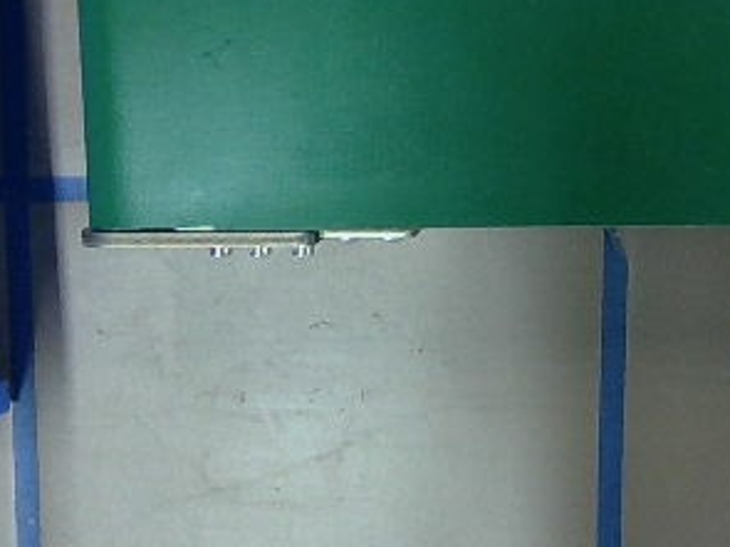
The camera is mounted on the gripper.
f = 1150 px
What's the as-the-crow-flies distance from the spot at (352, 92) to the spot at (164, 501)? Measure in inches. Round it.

8 inches

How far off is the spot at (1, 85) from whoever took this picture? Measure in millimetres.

471 millimetres

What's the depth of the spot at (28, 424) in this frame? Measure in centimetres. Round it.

49 centimetres

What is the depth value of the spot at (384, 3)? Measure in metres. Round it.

0.38 metres

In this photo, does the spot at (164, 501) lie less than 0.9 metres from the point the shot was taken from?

yes

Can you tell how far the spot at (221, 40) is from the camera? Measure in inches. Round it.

15 inches

